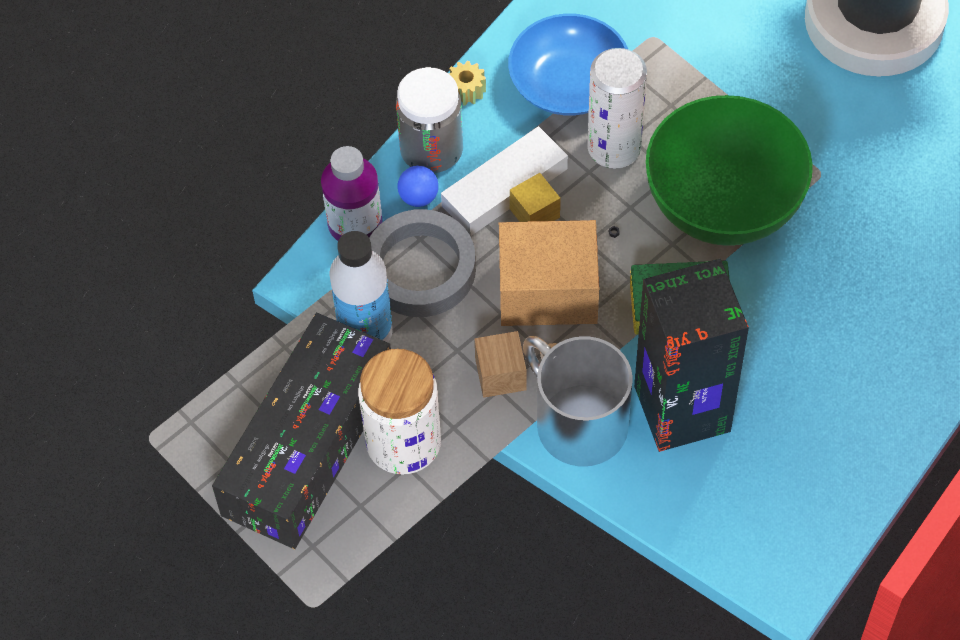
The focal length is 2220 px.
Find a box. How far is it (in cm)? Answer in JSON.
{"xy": [689, 354], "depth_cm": 187.5}
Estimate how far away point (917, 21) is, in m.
2.218
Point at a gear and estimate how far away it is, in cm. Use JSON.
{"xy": [469, 81], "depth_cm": 223.1}
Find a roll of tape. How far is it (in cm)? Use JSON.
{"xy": [435, 229], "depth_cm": 213.2}
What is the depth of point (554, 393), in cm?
205.1
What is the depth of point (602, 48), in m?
2.237
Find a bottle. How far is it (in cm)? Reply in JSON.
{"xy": [361, 287], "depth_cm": 198.4}
